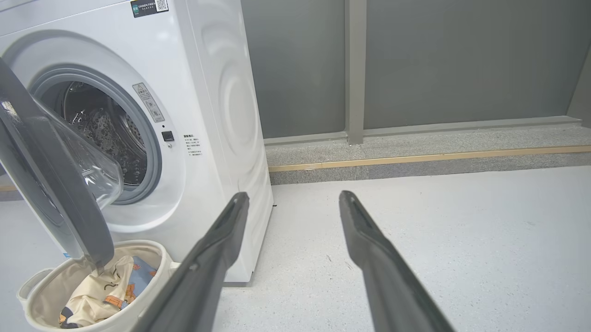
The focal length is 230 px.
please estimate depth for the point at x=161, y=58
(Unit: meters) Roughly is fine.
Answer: 0.4
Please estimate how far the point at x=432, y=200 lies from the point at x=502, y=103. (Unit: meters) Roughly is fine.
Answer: 0.9
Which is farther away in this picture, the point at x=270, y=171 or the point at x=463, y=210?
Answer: point at x=270, y=171
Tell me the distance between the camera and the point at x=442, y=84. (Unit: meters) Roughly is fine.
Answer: 1.3
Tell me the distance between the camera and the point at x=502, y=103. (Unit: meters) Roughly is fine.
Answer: 1.3
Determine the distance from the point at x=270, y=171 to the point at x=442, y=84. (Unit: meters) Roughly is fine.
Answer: 1.1
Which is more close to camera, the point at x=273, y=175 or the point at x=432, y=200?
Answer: point at x=432, y=200
